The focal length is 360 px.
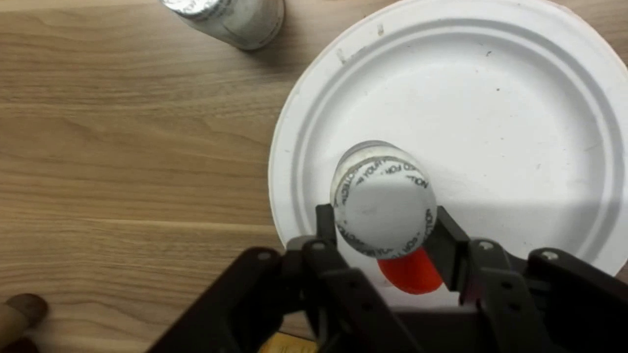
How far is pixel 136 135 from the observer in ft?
0.849

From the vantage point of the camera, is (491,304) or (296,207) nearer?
(491,304)

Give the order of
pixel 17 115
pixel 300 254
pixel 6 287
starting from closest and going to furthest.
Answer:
pixel 300 254, pixel 17 115, pixel 6 287

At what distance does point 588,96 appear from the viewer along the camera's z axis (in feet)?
0.679

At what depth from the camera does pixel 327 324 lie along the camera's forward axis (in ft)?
0.334

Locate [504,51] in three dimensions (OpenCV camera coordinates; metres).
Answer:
(0.107, -0.073, 0.205)

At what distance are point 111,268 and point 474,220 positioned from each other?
27.2 centimetres

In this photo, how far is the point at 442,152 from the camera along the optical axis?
0.227 metres

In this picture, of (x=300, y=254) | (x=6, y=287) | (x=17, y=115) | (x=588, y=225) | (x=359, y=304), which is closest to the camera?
(x=359, y=304)

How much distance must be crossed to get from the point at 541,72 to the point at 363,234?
0.154 metres

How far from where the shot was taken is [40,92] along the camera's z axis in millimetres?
263

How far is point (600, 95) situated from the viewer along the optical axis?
204 mm

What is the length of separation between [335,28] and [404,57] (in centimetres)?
4.6

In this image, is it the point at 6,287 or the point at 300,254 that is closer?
the point at 300,254

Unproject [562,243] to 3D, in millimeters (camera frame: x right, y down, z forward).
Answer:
(156, 41, 228)

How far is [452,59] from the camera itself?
0.689 ft

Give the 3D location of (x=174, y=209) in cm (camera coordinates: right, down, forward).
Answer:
(-10.4, 2.2, 26.6)

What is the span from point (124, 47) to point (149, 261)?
157 mm

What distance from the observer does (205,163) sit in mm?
255

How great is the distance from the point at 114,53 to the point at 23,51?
72mm

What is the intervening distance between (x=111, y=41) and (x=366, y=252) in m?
0.228

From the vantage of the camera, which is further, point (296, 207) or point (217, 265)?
point (217, 265)

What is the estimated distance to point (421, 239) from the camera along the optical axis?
14.1cm
